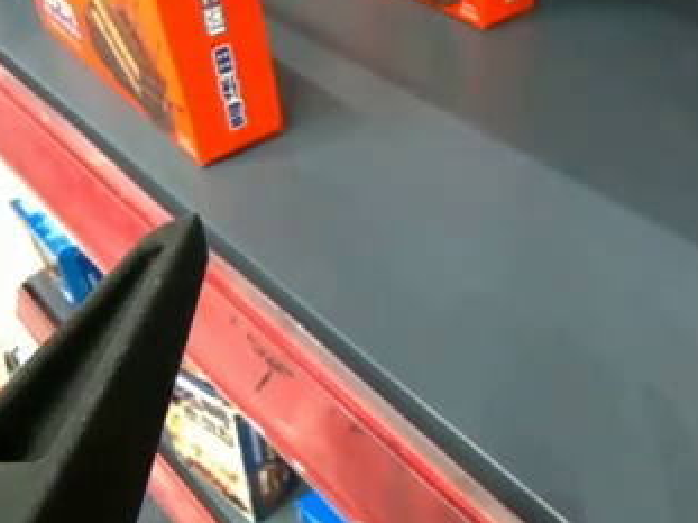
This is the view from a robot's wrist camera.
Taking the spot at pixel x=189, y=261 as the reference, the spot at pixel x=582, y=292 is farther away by 5.9 inches.
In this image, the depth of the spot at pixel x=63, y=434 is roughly 3.3 inches.
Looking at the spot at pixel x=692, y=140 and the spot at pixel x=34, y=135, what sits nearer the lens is the spot at pixel x=692, y=140.
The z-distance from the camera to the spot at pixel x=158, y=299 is 4.1 inches.
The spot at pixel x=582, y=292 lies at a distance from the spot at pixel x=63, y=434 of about 8.7 inches.
